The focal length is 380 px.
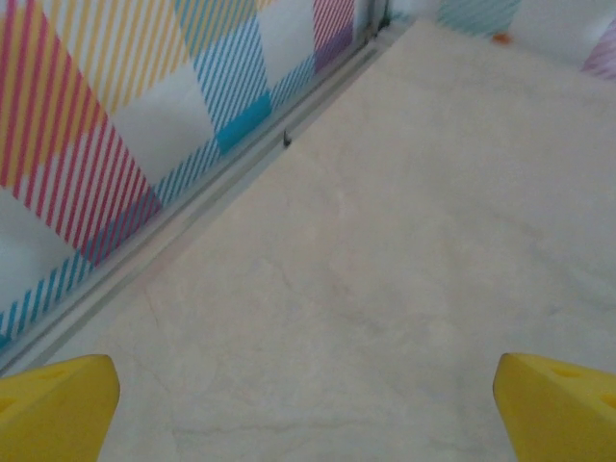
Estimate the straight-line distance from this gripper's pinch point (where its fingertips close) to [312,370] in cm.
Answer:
17.1

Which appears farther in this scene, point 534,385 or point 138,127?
point 138,127

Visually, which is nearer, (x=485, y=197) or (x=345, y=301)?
(x=345, y=301)

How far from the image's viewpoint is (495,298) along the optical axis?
271 mm

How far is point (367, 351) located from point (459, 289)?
3.30 inches

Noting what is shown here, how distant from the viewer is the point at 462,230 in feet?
0.992

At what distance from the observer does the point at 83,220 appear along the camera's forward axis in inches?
12.59

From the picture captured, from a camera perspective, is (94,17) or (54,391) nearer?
(54,391)

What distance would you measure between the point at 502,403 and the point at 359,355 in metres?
0.172

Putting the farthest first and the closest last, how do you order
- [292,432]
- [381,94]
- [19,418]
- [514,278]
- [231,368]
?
[381,94]
[514,278]
[231,368]
[292,432]
[19,418]

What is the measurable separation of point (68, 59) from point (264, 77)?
209 mm

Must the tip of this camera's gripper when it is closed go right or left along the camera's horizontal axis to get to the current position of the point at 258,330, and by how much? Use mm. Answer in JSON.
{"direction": "left", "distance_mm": 32}

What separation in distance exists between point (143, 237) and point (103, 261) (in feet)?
0.145

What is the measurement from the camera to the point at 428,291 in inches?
10.92

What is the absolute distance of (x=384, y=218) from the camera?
1.027 feet

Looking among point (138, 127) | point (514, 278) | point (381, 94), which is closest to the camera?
point (514, 278)

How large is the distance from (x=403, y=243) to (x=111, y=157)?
24.9cm

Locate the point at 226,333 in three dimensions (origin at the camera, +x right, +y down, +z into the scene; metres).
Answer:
(-0.054, 0.072, 0.270)

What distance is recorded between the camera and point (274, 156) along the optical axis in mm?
382

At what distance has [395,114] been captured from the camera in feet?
1.235

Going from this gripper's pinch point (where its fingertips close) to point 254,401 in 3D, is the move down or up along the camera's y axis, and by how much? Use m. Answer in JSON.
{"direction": "down", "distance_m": 0.075}

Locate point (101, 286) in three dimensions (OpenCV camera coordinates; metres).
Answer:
(-0.173, 0.046, 0.323)

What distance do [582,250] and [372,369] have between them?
189 millimetres

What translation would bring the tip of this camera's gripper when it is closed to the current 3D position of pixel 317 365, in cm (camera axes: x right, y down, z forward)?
(0.9, 5.5, 16.2)

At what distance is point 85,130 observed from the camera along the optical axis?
0.281m

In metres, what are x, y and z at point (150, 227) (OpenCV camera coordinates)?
(-0.149, -0.005, 0.369)

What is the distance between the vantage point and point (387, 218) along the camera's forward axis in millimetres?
313
